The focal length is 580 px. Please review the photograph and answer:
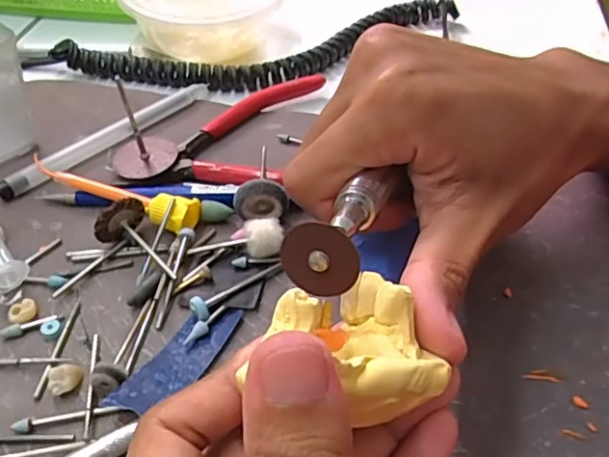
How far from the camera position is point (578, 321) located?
241mm

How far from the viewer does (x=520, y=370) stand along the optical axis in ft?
0.73

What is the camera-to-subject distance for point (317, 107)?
0.35 m

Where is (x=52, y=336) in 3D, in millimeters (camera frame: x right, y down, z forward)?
(-98, 42, 226)

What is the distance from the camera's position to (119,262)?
9.96 inches

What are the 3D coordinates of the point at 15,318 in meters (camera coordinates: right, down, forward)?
(-0.113, 0.035, 0.228)

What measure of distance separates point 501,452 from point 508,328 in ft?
0.18

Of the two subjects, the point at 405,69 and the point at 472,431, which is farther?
the point at 472,431

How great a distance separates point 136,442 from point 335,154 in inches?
4.02

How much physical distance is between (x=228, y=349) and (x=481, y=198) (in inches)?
4.34

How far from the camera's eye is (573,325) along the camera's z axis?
9.44 inches

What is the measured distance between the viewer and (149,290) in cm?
23.9

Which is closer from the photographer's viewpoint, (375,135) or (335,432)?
(335,432)

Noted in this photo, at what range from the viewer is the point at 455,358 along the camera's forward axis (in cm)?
15.3

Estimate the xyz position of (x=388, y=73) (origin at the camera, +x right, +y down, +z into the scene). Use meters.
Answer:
(0.026, -0.048, 0.179)

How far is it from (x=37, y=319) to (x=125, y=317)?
0.03 meters

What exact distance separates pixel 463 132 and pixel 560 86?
0.06 metres

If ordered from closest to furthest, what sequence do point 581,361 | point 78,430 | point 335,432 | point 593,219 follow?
point 335,432 → point 78,430 → point 581,361 → point 593,219

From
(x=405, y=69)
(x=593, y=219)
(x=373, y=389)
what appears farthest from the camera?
(x=593, y=219)

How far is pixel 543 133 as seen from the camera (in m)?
0.20

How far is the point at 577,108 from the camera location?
0.21 meters

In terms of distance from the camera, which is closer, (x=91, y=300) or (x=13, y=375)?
(x=13, y=375)
